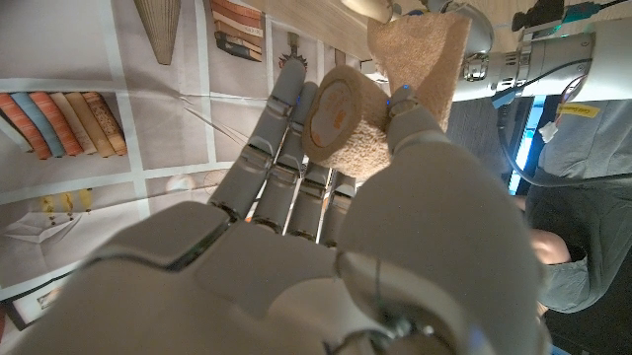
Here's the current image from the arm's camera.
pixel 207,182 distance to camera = 536 millimeters.
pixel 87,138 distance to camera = 384 millimeters.
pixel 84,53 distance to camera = 373 millimeters.
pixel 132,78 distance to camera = 418 millimeters.
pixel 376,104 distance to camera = 100 millimeters.
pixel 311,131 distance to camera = 117 millimeters.
